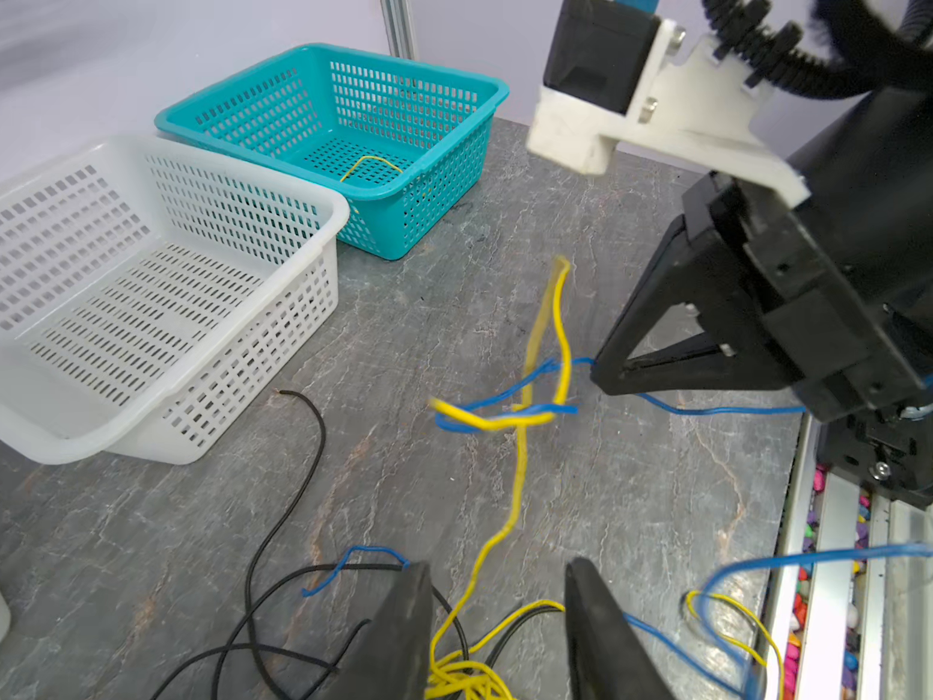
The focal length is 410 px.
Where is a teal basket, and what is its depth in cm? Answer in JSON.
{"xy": [324, 106], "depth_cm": 62.2}
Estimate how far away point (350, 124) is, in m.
0.633
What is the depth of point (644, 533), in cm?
28.9
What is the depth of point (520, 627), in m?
0.259
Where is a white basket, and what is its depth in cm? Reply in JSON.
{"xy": [116, 294], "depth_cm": 44.4}
